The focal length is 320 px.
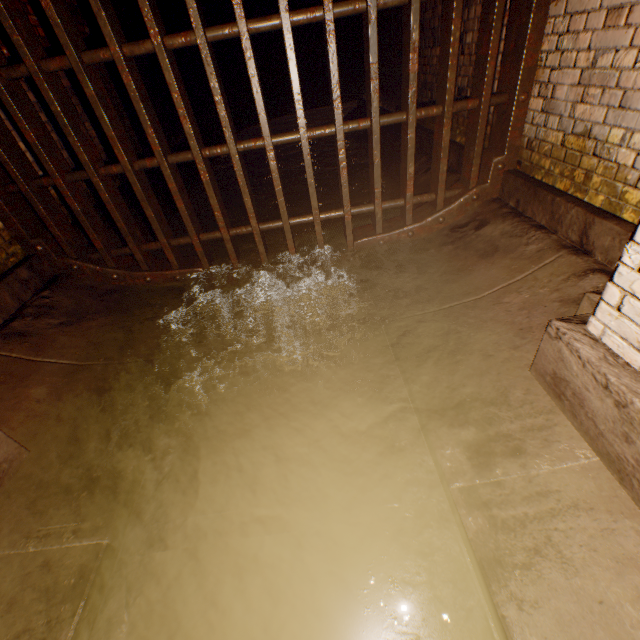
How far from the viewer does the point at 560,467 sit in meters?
1.45

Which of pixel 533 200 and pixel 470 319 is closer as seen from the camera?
pixel 470 319

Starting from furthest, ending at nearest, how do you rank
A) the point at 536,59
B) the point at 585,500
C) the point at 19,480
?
the point at 536,59 > the point at 19,480 > the point at 585,500

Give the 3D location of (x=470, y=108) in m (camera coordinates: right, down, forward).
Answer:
(1.26, -1.78, 2.69)

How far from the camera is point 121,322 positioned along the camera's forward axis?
2871mm

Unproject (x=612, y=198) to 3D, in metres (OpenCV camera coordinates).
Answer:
(1.85, -0.77, 2.02)

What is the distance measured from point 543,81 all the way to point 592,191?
3.19ft

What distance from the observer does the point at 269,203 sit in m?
5.35

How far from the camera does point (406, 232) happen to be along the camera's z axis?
10.5ft

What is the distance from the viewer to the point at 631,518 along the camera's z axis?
4.13 ft

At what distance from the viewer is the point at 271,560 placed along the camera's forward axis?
58.3 inches

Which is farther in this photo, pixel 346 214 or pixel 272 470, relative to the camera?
pixel 346 214

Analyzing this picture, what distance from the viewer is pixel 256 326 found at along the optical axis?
2.84 metres

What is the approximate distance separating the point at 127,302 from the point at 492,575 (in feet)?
11.0

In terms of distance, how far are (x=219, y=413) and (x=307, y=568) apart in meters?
1.08

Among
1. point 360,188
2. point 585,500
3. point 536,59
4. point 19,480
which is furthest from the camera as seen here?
point 360,188

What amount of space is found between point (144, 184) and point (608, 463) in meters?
3.67

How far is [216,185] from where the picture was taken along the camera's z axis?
2979 mm

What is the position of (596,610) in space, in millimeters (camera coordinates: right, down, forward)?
(959, 1008, 1110)

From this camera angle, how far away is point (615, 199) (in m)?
2.01

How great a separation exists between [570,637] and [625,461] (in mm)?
670

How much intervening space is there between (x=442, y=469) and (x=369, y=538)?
18.7 inches
